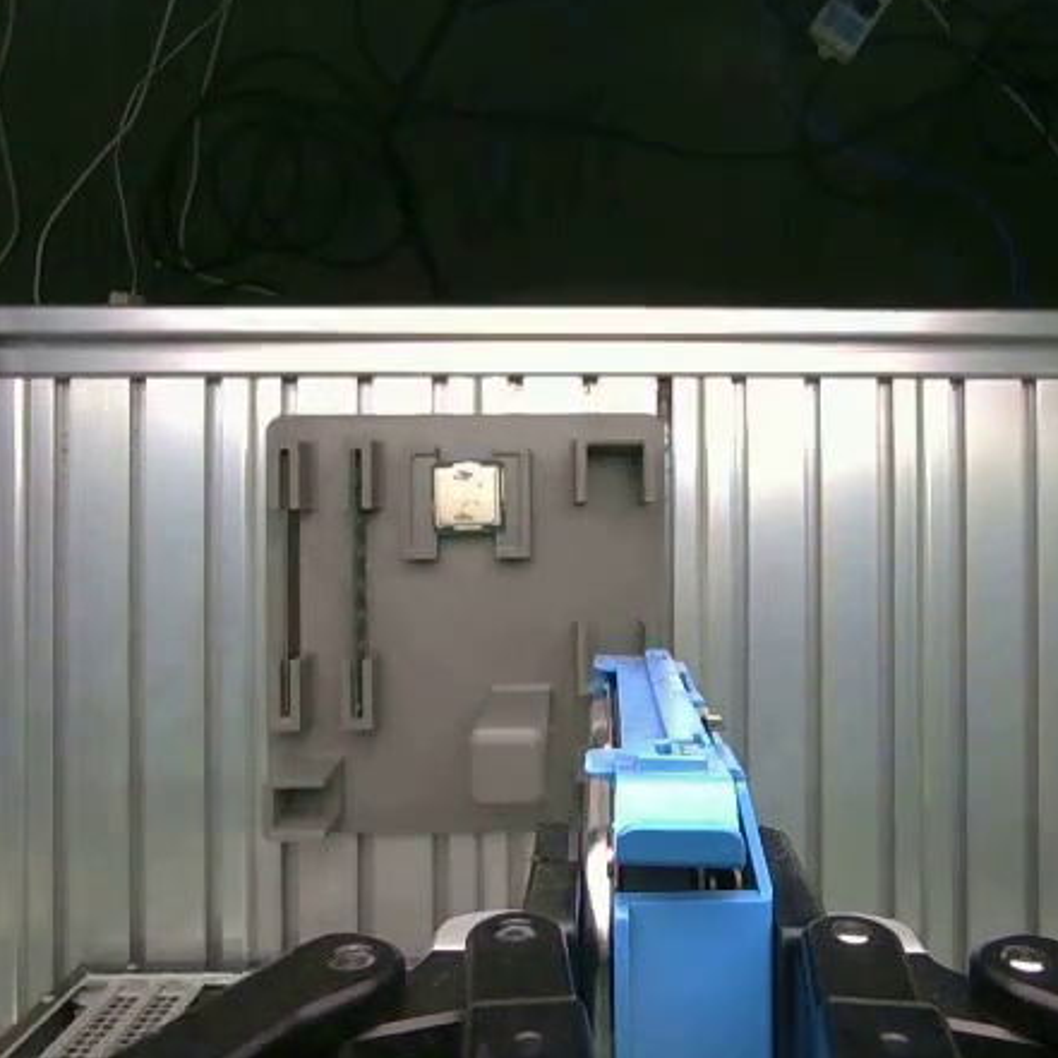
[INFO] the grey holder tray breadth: 205 millimeters
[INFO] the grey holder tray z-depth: 492 millimeters
